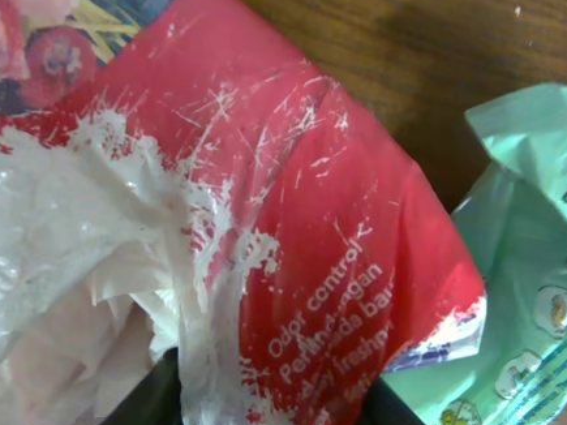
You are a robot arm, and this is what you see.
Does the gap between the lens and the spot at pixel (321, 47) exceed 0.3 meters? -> No
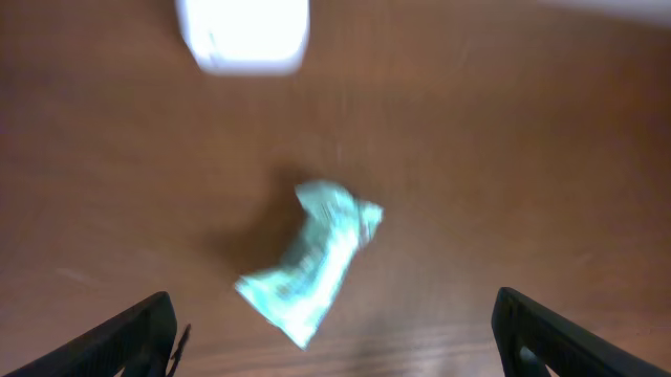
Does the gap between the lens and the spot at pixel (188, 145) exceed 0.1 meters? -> Yes
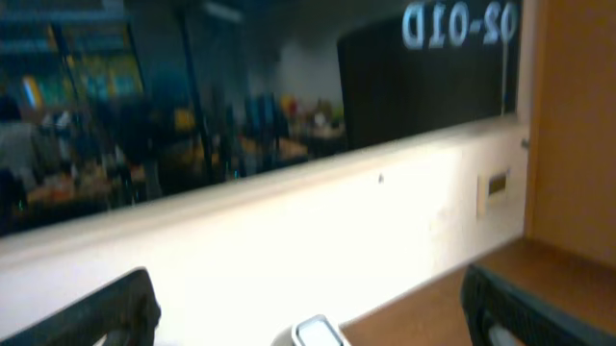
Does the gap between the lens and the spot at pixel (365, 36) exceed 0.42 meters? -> Yes
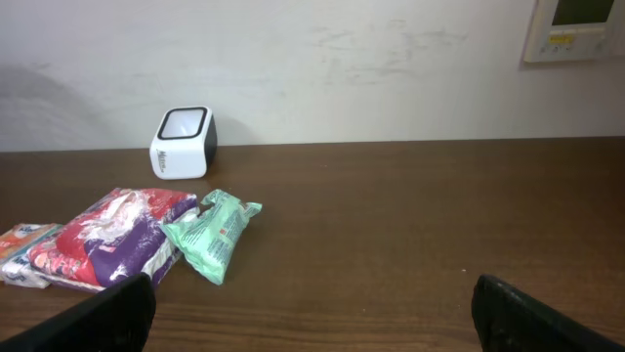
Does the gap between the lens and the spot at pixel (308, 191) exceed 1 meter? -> No
